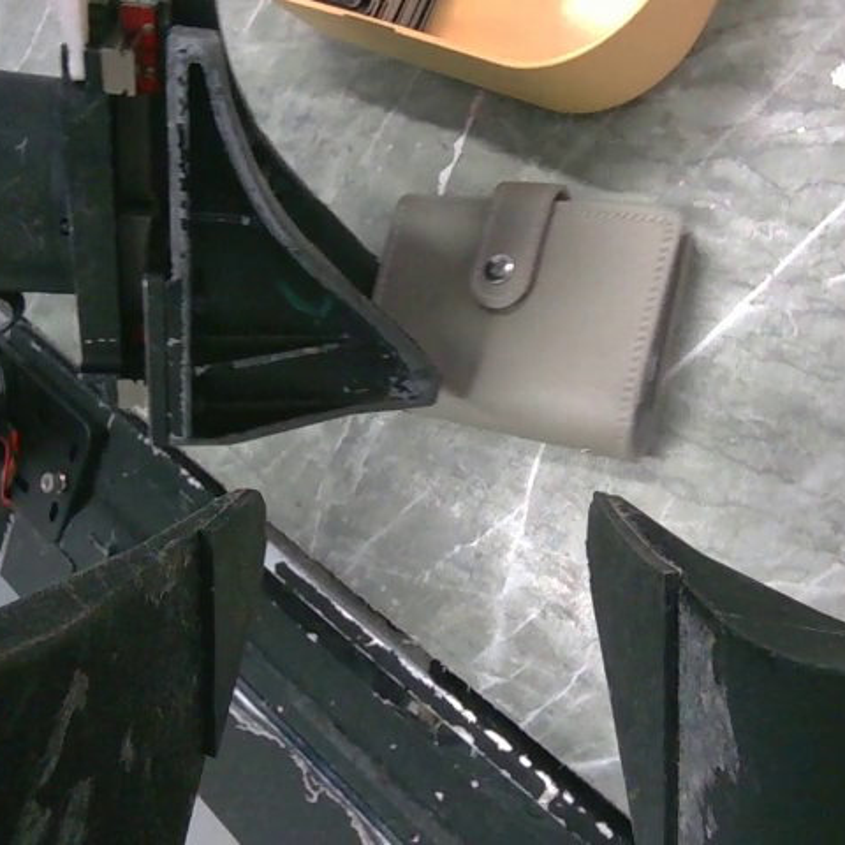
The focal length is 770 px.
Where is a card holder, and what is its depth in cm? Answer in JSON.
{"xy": [530, 277], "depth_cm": 23.8}
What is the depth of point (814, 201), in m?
0.22
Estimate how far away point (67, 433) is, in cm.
39.0
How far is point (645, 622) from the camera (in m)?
0.10
